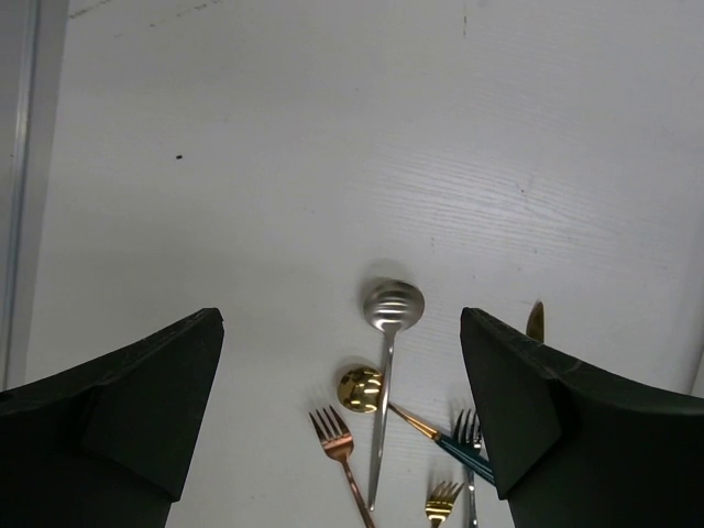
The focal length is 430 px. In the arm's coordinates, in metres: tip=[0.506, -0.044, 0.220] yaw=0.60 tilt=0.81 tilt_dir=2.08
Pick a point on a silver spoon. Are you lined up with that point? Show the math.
Silver spoon: at (394, 305)
Where the gripper would land if lowered vertically: (325, 268)
Error right in the image ≈ 0.053 m
Error up in the image ≈ -0.027 m
Image right, in the arm's axes = (cos(yaw), sin(yaw)) = (cos(0.60), sin(0.60)) = (0.825, 0.565)
Image up, in the arm's axes = (-sin(yaw), cos(yaw)) = (-0.565, 0.825)
Move = error right × image right + error up × image up = 0.053 × (0.825, 0.565) + (-0.027) × (-0.565, 0.825) = (0.059, 0.008) m
New position = tip + move = (0.506, -0.044) + (0.059, 0.008) = (0.565, -0.036) m
Length of the move = √(0.059² + 0.008²) = 0.060 m
Lined up (within 0.02 m)? 0.060 ≥ 0.02, so no
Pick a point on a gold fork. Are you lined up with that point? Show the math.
Gold fork: at (438, 506)
Where the gripper would land if lowered vertically: (325, 268)
Error right in the image ≈ 0.099 m
Error up in the image ≈ -0.215 m
Image right, in the arm's axes = (cos(yaw), sin(yaw)) = (cos(0.60), sin(0.60)) = (0.825, 0.565)
Image up, in the arm's axes = (-sin(yaw), cos(yaw)) = (-0.565, 0.825)
Move = error right × image right + error up × image up = 0.099 × (0.825, 0.565) + (-0.215) × (-0.565, 0.825) = (0.203, -0.121) m
New position = tip + move = (0.506, -0.044) + (0.203, -0.121) = (0.709, -0.165) m
Length of the move = √(0.203² + (-0.121)²) = 0.236 m
Lined up (within 0.02 m)? 0.236 ≥ 0.02, so no
